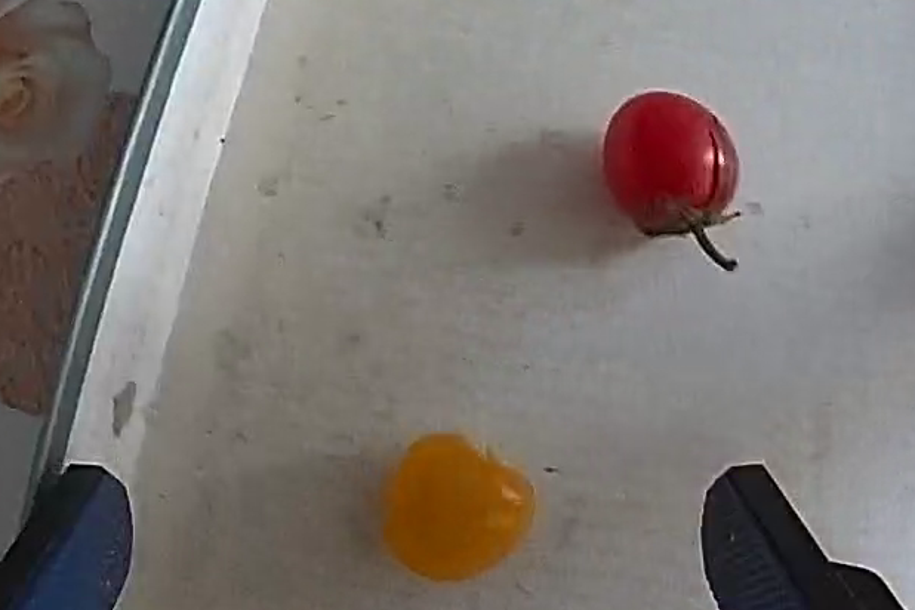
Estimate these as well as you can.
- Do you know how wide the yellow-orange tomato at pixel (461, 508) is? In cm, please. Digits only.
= 2.1
